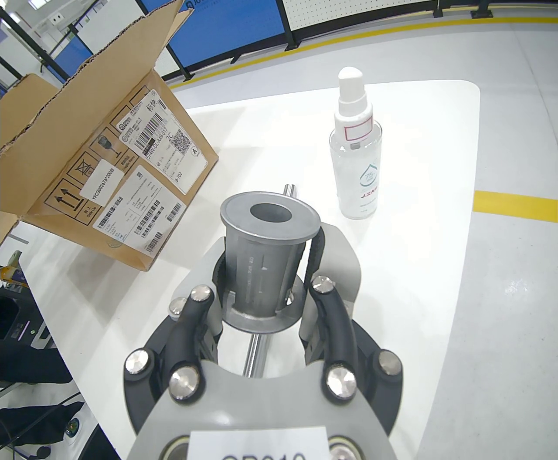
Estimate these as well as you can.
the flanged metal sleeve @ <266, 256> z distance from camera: 0.091 metres
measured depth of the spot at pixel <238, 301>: 0.106 metres
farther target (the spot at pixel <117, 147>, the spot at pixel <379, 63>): The spot at pixel <379, 63>
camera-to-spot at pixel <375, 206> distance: 0.217 metres
